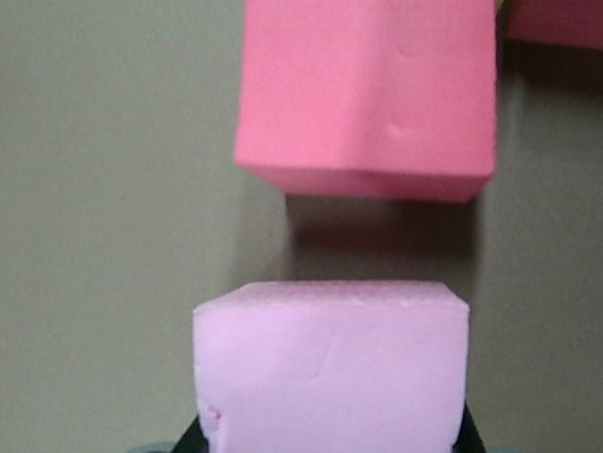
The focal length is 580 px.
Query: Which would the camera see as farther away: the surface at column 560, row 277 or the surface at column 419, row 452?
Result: The surface at column 560, row 277
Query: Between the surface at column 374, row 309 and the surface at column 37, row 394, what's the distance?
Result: ~132 mm
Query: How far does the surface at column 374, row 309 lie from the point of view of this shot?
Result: ~121 mm
